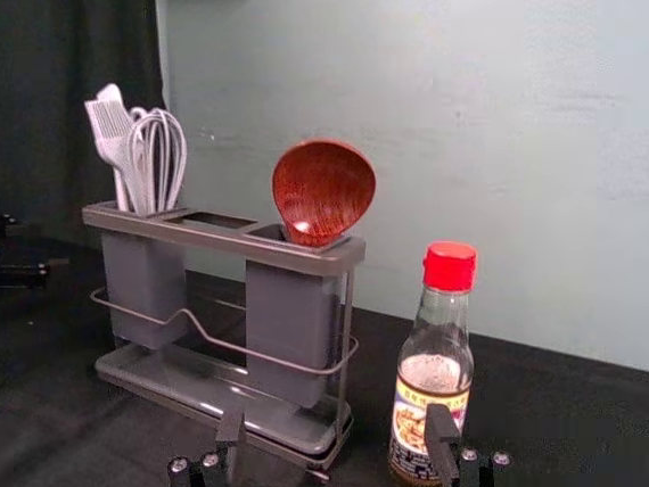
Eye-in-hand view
Let's figure out how wide the red-brown spoon bowl is. In centimetres, please.
6.4 centimetres
Tell me the distance between the camera and the red-brown spoon bowl. In centimetres, please.
27.3 centimetres
